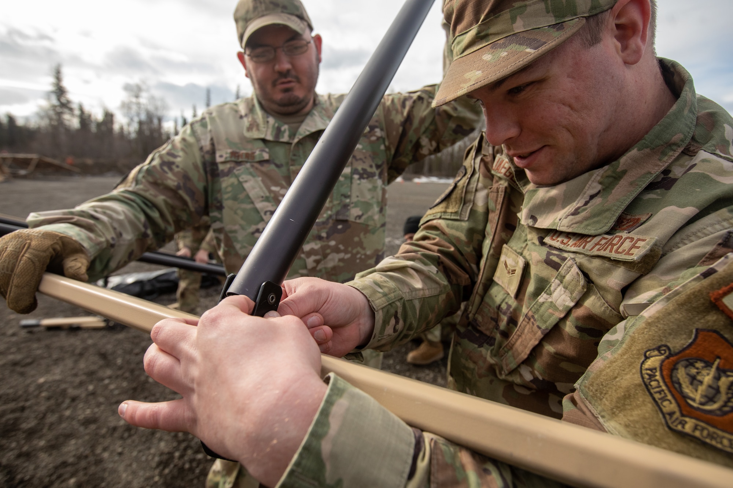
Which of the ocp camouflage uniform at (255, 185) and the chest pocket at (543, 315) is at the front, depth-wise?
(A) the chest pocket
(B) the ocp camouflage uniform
(A)

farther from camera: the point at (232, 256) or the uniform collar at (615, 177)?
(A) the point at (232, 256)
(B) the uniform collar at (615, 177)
(A)

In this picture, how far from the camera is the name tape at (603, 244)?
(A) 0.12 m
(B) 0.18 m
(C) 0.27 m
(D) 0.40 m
(D)

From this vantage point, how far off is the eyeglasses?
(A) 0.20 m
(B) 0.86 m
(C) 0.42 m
(B)

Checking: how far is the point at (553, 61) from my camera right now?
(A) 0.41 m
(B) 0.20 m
(A)

